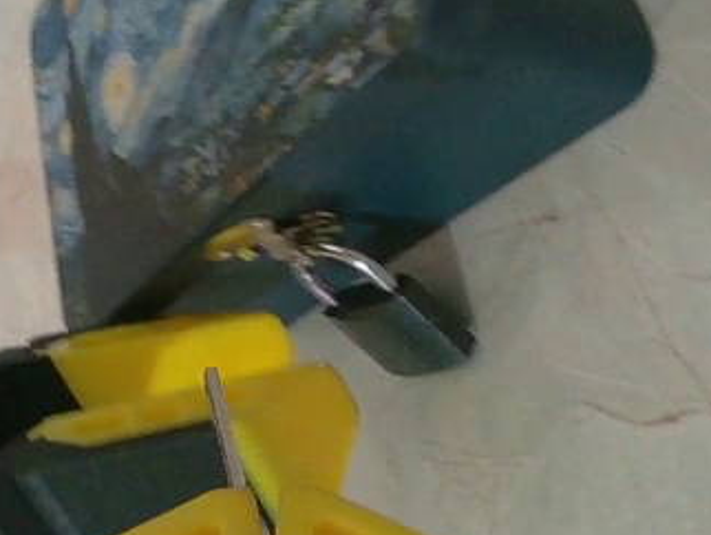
Operator: How far is the padlock at pixel (391, 317) from where the picture was taken? Reply in plain English.
Robot: It's 0.22 m away.
Operator: What would a ruler say the padlock at pixel (391, 317) is, lengthwise? Reply in plain English.
Robot: About 0.05 m.
